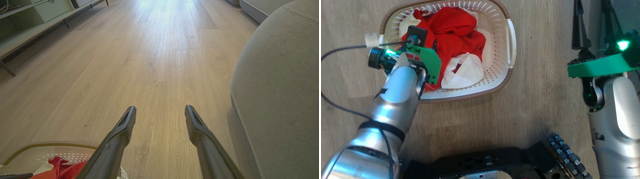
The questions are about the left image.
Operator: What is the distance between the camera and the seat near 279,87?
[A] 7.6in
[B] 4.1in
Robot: A
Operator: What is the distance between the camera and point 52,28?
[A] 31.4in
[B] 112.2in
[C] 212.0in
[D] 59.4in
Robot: D
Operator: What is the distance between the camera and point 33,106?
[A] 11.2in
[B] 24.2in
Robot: B
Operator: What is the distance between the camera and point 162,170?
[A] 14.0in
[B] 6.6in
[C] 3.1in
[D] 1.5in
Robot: A
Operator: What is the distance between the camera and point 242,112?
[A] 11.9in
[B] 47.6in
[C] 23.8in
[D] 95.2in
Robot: A
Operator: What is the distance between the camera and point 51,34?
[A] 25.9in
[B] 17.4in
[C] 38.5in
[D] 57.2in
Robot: D
